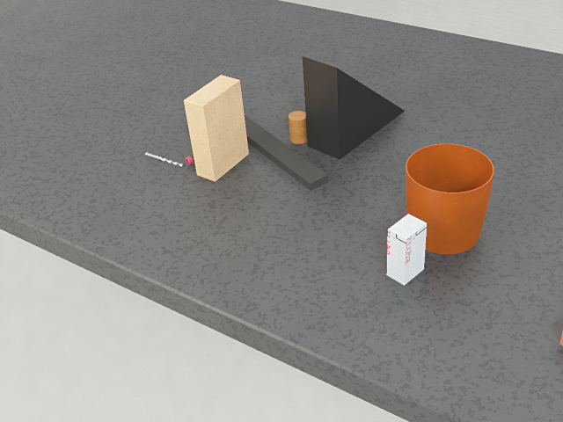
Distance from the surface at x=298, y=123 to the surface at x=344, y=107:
6.4 cm
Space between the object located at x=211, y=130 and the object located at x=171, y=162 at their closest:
2.4 cm
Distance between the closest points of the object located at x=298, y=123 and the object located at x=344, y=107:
0.7 cm
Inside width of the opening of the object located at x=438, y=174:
7.2 cm
